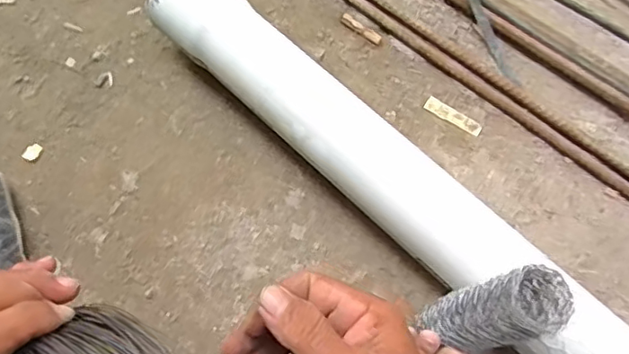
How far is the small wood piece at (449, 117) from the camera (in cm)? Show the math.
Edges: (426, 101), (480, 132)
Actual span ≈ 6.4 cm
Span in pixels = √((480 − 426)² + (132 − 101)²) = 62 px
Focal length ≈ 570 px
Distance = focal length × actual span / span in pixels = 570 × 6.4 / 62 = 58.8 cm
